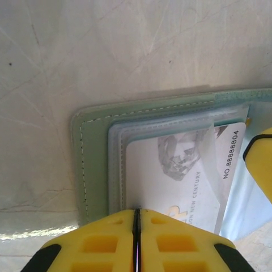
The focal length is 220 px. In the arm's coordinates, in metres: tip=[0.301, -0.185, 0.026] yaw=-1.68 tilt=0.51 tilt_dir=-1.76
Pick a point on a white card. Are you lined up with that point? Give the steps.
White card: at (183, 164)
Where the gripper would land: (125, 205)
Error right in the image ≈ 0.023 m
Error up in the image ≈ 0.020 m
Image right, in the arm's axes = (cos(yaw), sin(yaw)) = (cos(-1.68), sin(-1.68)) = (-0.109, -0.994)
Image up, in the arm's axes = (-sin(yaw), cos(yaw)) = (0.994, -0.109)
Move = error right × image right + error up × image up = 0.023 × (-0.109, -0.994) + 0.020 × (0.994, -0.109) = (0.017, -0.025) m
Goal = tip + move = (0.301, -0.185) + (0.017, -0.025) = (0.318, -0.210) m
Length of the move = √(0.017² + (-0.025)²) = 0.030 m
Lined up (within 0.02 m)? 0.030 ≥ 0.02, so no
